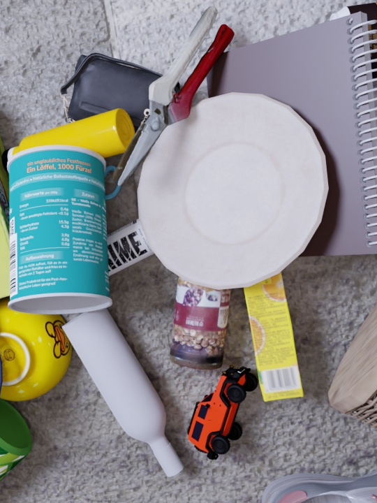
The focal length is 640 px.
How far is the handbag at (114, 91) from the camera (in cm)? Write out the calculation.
Opposite edges: (65, 83), (147, 108)
Actual size across the view ~ 8.9 cm
Size in pixels = sqrt((147 - 65)**2 + (108 - 83)**2) = 86 px
Depth = focal length * actual size / size in pixels = 640 * 8.9 / 86 = 66.2 cm
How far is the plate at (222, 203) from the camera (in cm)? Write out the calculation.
Opposite edges: (233, 93), (233, 288)
Actual size across the view ~ 18.9 cm
Size in pixels = 288 - 93 = 195 px
Depth = focal length * actual size / size in pixels = 640 * 18.9 / 195 = 62.0 cm
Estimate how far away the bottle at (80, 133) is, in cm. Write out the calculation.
Opposite edges: (7, 161), (132, 123)
Actual size across the view ~ 13.6 cm
Size in pixels = sqrt((132 - 7)**2 + (161 - 123)**2) = 131 px
Depth = focal length * actual size / size in pixels = 640 * 13.6 / 131 = 66.4 cm
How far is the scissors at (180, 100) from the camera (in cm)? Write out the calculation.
Opposite edges: (232, 30), (113, 192)
Actual size across the view ~ 19.5 cm
Size in pixels = sqrt((232 - 113)**2 + (192 - 30)**2) = 201 px
Depth = focal length * actual size / size in pixels = 640 * 19.5 / 201 = 62.1 cm
